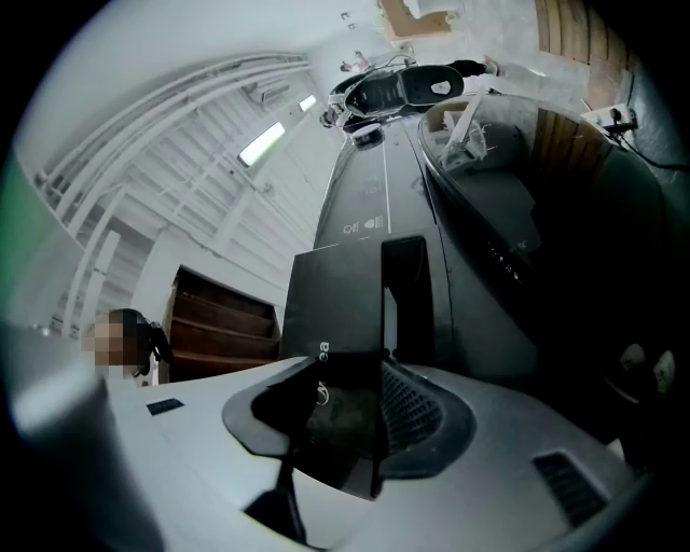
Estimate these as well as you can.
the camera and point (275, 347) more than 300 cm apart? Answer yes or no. no
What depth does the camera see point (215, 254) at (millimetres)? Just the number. 1319
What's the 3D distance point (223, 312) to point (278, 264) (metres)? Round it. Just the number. 1.20
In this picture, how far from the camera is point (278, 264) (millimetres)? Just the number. 2438
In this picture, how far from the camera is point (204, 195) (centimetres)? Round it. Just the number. 136
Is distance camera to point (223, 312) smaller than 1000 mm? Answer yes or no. no
